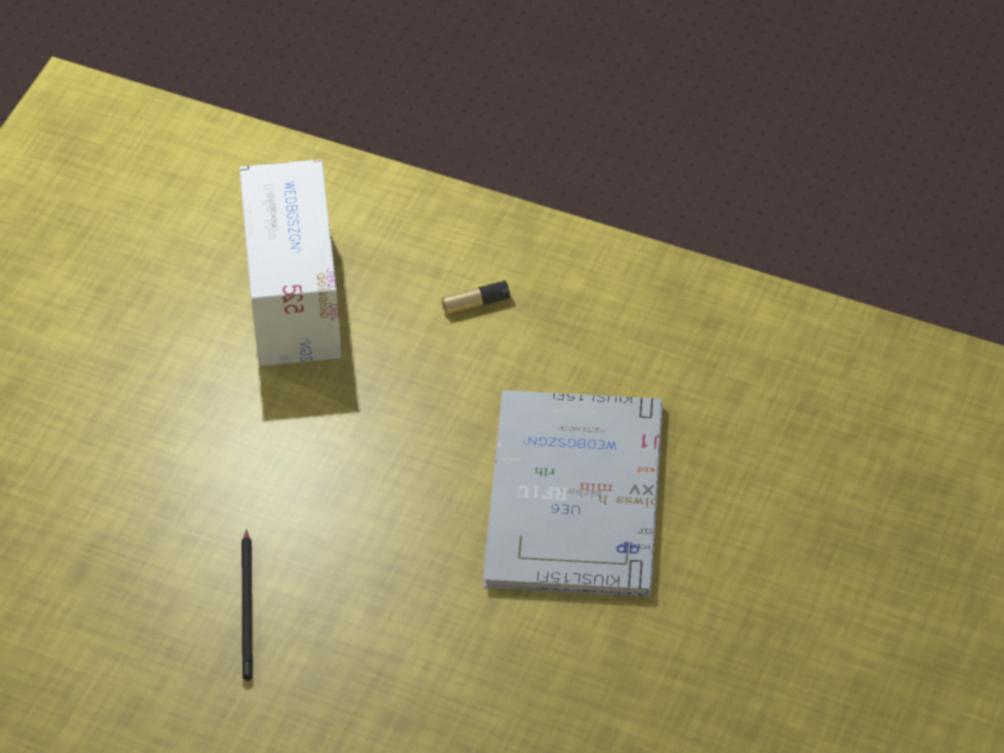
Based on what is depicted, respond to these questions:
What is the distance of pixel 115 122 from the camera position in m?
2.584

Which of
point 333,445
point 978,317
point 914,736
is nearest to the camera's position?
point 914,736

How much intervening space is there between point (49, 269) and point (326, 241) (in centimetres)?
23.3

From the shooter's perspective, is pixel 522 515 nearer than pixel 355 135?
Yes

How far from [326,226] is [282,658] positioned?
1.112ft

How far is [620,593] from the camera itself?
2.285m

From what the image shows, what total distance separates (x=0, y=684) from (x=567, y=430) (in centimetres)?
44.3

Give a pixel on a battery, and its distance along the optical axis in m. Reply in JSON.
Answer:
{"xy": [476, 297], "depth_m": 2.446}

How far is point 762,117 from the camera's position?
11.842 ft

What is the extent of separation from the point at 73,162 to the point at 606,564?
1.869ft

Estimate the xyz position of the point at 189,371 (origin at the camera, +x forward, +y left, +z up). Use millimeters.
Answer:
(2420, 230, 4)

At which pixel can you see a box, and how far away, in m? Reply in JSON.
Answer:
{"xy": [290, 263], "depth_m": 2.384}

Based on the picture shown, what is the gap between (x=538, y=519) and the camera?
2317 mm

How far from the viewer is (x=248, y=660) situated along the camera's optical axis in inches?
88.45

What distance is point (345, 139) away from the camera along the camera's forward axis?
3.596 meters

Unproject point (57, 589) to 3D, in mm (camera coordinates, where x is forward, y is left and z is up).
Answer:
(2295, 311, -149)

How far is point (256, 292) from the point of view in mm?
2366

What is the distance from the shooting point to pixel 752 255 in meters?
3.480
